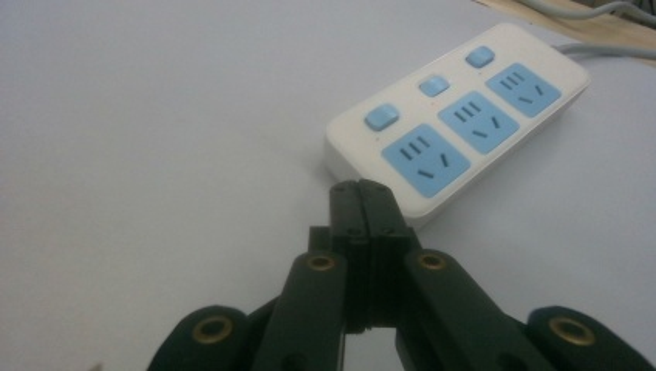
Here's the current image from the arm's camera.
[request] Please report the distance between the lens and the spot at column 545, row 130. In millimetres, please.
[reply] Approx. 222 mm
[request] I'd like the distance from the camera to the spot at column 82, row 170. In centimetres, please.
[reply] Approx. 18.8 cm
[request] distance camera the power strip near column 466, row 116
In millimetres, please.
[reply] Approx. 184 mm
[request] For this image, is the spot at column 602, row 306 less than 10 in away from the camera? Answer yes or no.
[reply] Yes
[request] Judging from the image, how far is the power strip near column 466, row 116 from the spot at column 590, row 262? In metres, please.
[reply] Approx. 0.103 m
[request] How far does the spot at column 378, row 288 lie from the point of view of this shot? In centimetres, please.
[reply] Approx. 7.9 cm
